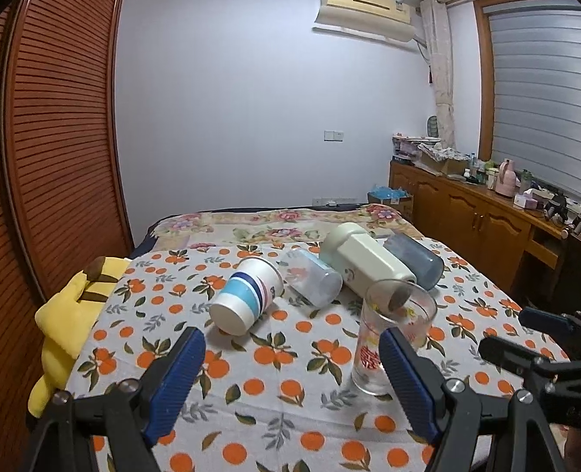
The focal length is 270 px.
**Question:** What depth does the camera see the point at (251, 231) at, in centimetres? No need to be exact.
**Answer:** 129 cm

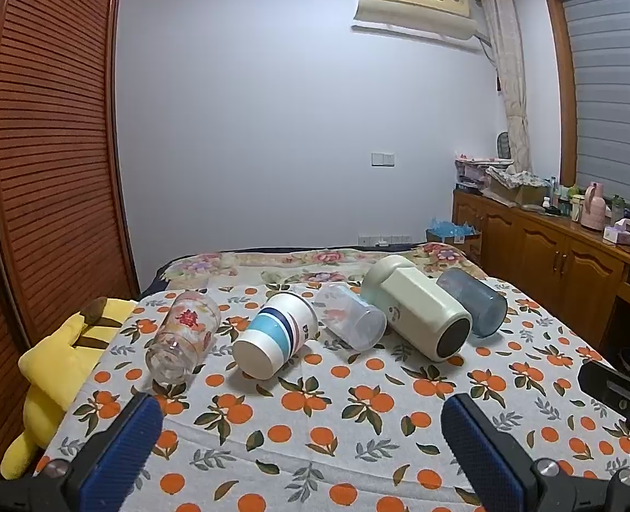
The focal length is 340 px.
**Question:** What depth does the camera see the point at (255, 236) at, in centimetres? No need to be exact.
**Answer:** 233 cm

